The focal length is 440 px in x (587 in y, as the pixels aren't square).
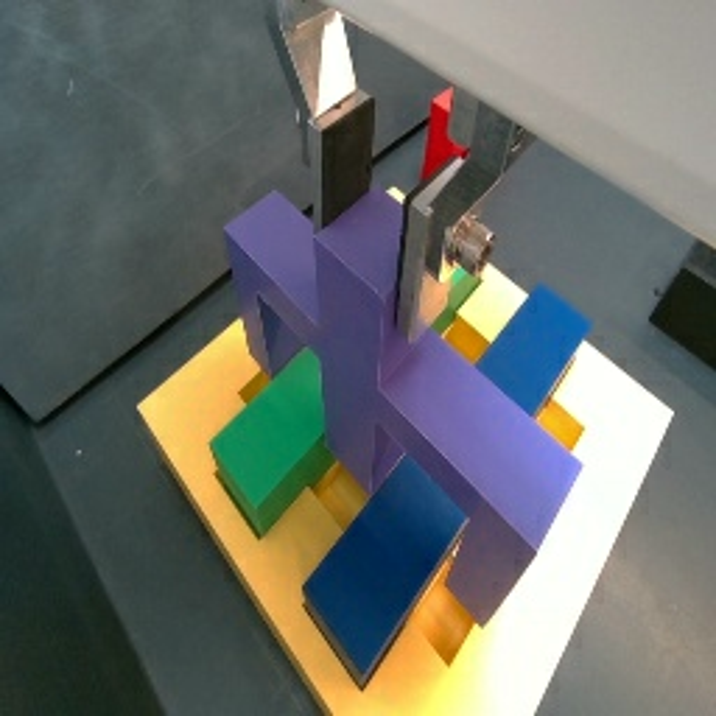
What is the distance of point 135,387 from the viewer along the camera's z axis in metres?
0.33

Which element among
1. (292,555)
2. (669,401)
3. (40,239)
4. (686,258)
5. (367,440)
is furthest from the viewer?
(686,258)

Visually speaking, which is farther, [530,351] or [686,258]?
[686,258]

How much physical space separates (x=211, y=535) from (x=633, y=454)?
24.6 cm

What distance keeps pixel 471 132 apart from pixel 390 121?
15.35 inches

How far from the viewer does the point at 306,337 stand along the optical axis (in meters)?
0.18

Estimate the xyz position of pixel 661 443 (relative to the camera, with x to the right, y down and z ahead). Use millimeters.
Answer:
(228, 45, 317)

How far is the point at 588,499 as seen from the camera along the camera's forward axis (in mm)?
237

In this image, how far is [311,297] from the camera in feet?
0.58

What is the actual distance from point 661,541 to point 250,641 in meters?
0.27

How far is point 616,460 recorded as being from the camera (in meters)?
0.25

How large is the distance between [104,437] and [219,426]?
11.2cm

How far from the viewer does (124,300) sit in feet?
1.08

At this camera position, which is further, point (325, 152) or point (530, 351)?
point (530, 351)

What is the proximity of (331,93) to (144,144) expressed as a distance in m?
0.26

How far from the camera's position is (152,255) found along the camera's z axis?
1.106 feet

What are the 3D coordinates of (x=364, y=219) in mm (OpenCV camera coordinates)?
(5, -35, 145)

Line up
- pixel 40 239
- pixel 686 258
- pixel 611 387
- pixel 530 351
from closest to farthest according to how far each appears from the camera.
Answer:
pixel 530 351 → pixel 611 387 → pixel 40 239 → pixel 686 258

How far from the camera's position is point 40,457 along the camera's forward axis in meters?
0.29

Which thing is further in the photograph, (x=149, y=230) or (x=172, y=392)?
(x=149, y=230)

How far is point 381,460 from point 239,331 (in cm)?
13.2

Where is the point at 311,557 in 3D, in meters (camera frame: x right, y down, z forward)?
(-0.019, 0.074, 0.220)

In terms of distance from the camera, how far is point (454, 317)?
0.30 m
